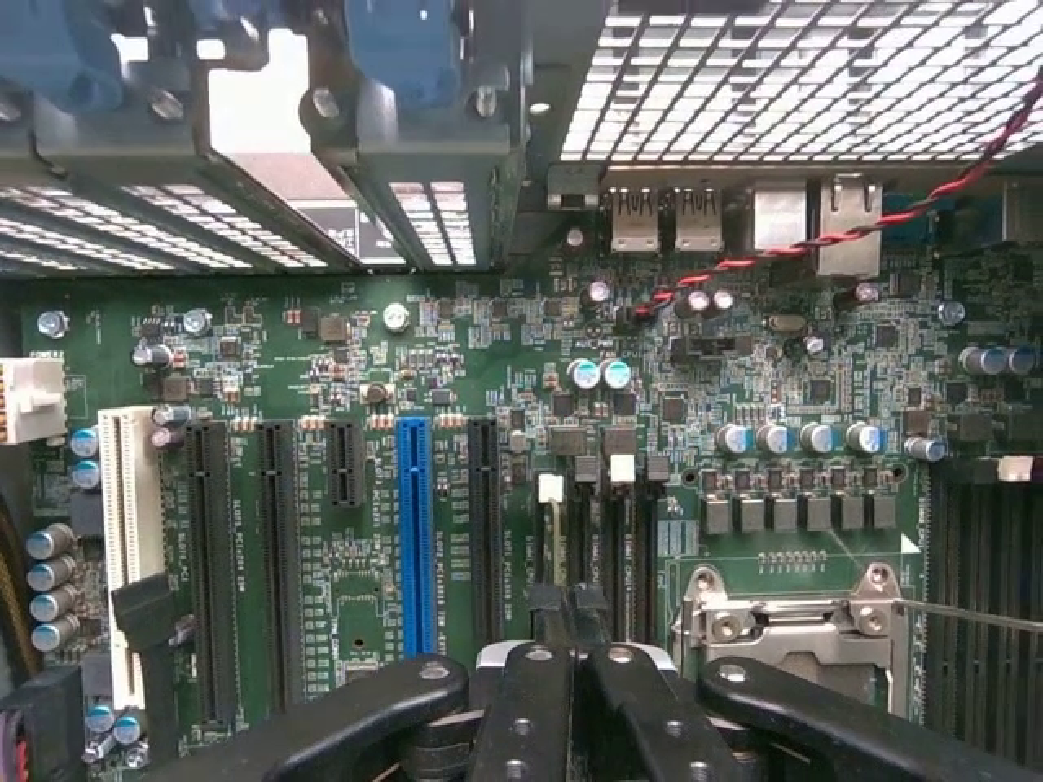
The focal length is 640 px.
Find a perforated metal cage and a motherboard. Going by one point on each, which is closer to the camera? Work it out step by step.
Perforated metal cage: at (809, 80), depth ~ 11.3 cm
Motherboard: at (352, 463), depth ~ 18.6 cm
Compare the depths: 11.3 < 18.6
Closer: perforated metal cage
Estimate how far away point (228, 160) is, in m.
0.090
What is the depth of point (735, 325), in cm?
19.8
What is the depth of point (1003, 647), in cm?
20.5
